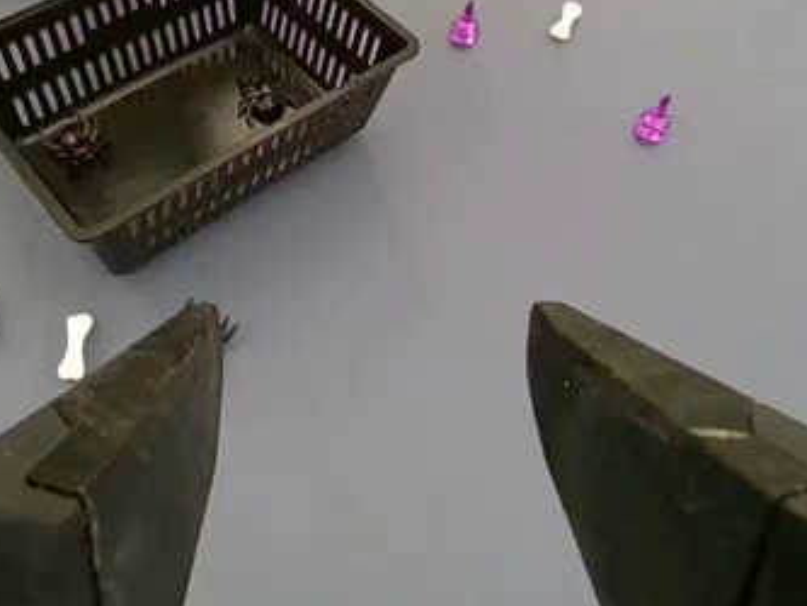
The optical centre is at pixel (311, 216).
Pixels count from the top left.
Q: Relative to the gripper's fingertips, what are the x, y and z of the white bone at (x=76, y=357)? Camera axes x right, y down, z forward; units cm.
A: (-9.1, 3.4, 17.3)
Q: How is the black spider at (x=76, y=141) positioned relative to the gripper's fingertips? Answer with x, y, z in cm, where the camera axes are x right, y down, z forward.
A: (-10.7, -4.8, 22.9)
